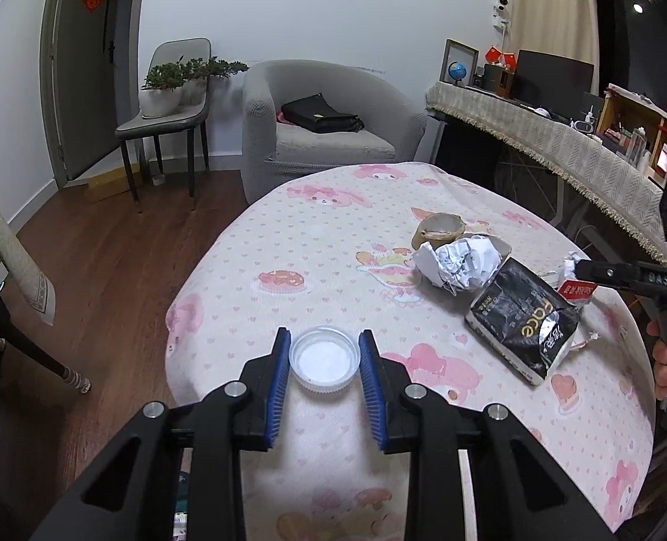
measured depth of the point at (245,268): 7.3 inches
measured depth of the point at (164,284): 32.3 inches
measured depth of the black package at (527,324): 5.7 inches
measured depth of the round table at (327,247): 8.4 inches
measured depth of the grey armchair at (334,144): 37.8 inches
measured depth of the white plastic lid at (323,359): 4.8 inches
